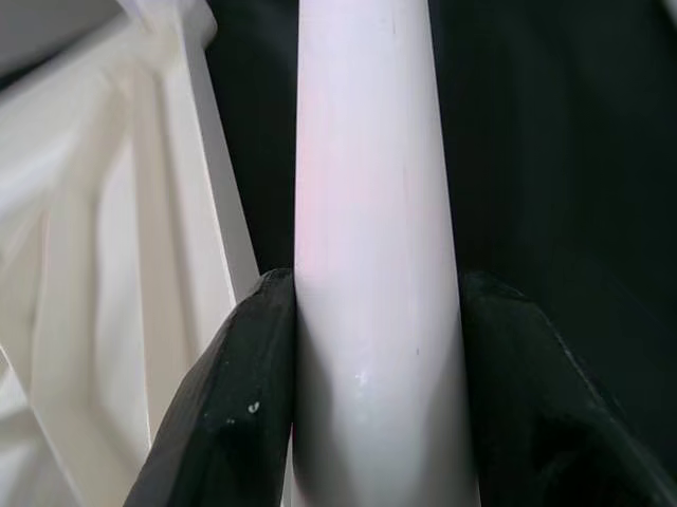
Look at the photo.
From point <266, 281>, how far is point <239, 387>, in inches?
About 1.1 inches.
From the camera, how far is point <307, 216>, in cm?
About 8.9 centimeters.
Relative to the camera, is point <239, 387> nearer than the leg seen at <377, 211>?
Yes.
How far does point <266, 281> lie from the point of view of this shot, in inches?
About 3.3 inches.
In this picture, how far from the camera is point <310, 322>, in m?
About 0.079 meters.
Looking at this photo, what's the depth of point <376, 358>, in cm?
About 7.2 centimeters.
